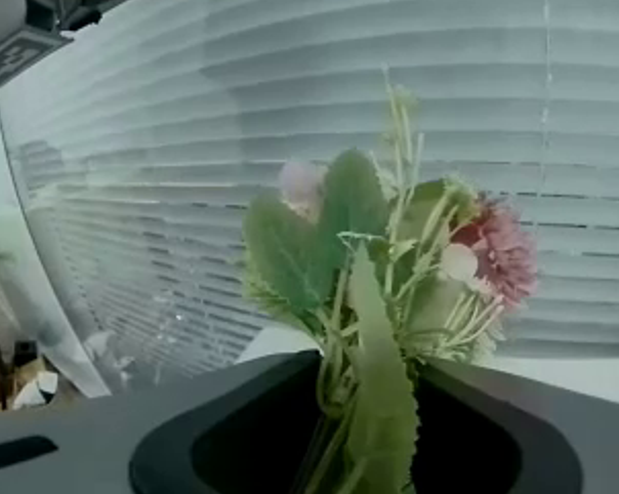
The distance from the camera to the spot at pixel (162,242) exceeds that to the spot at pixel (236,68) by 24.7 cm.
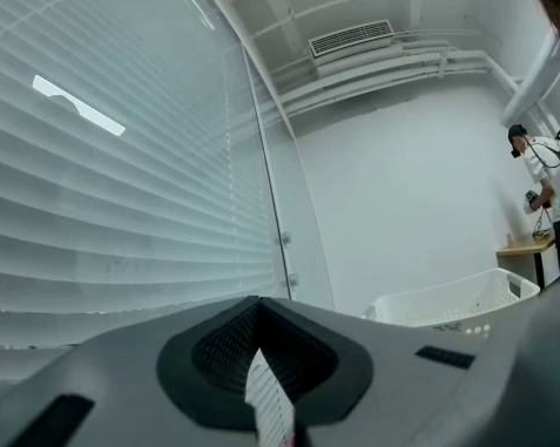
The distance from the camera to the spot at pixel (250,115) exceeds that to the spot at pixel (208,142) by 24.2 cm.
